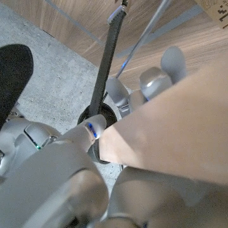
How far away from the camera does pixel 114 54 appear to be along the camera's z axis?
58.3 cm

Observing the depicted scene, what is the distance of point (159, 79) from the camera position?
0.09 m

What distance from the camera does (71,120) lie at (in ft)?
2.47

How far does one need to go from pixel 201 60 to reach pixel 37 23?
640 millimetres

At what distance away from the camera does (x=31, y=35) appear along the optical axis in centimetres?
67.3

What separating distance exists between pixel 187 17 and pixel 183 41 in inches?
2.74

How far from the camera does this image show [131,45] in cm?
47.7

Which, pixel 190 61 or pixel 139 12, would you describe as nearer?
pixel 139 12

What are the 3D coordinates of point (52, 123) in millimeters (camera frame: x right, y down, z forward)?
(-267, 40, 719)

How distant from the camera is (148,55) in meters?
0.48

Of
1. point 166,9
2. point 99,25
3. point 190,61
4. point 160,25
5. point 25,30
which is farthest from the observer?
point 25,30

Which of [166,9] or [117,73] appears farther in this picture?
[117,73]

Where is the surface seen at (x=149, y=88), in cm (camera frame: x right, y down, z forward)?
(2.4, -1.6, 9.1)

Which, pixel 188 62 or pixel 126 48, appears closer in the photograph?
pixel 188 62

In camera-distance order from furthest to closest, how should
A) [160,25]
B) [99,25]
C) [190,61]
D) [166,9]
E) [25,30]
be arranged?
[25,30] → [99,25] → [190,61] → [160,25] → [166,9]

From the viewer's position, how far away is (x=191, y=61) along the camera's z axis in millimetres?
405

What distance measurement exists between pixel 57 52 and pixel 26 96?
0.22 metres

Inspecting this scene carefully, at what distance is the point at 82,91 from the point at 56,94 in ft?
0.38

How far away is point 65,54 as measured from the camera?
73.0 cm

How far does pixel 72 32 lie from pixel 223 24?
52.6 centimetres

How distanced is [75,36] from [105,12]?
23.6cm

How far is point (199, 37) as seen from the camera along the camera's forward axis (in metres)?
0.32

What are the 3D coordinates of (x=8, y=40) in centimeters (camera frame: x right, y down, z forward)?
(-38.8, -25.8, 64.5)
